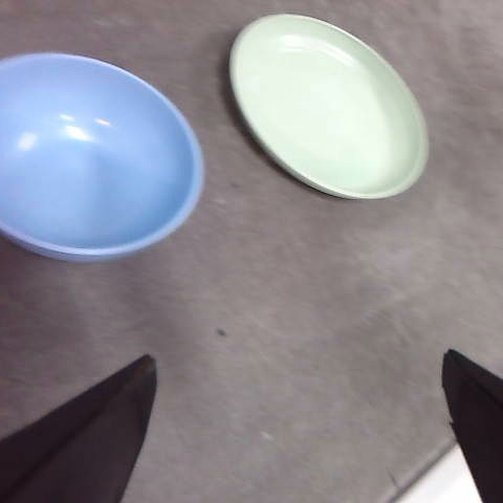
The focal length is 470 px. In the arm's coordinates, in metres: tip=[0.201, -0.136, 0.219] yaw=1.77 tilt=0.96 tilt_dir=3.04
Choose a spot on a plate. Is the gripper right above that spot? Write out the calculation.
Plate: pixel (327, 102)
Spot straight below the gripper: (172, 464)
Error right in the image ≈ 0.101 m
Error up in the image ≈ 0.327 m
Image right, in the arm's axes = (cos(yaw), sin(yaw)) = (cos(1.77), sin(1.77)) = (-0.198, 0.980)
Image up, in the arm's axes = (-sin(yaw), cos(yaw)) = (-0.980, -0.198)
Move = error right × image right + error up × image up = 0.101 × (-0.198, 0.980) + 0.327 × (-0.980, -0.198) = (-0.340, 0.034) m
New position = tip + move = (0.201, -0.136) + (-0.340, 0.034) = (-0.139, -0.102) m
Length of the move = √((-0.340)² + 0.034²) = 0.342 m
Lined up (within 0.02 m)? 0.342 ≥ 0.02, so no
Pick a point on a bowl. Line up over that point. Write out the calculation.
Bowl: pixel (71, 152)
Spot straight below the gripper: (172, 464)
Error right in the image ≈ -0.097 m
Error up in the image ≈ 0.187 m
Image right, in the arm's axes = (cos(yaw), sin(yaw)) = (cos(1.77), sin(1.77)) = (-0.198, 0.980)
Image up, in the arm's axes = (-sin(yaw), cos(yaw)) = (-0.980, -0.198)
Move = error right × image right + error up × image up = -0.097 × (-0.198, 0.980) + 0.187 × (-0.980, -0.198) = (-0.164, -0.132) m
New position = tip + move = (0.201, -0.136) + (-0.164, -0.132) = (0.037, -0.268) m
Length of the move = √((-0.164)² + (-0.132)²) = 0.211 m
Lined up before the move (within 0.02 m)? 0.211 ≥ 0.02, so no
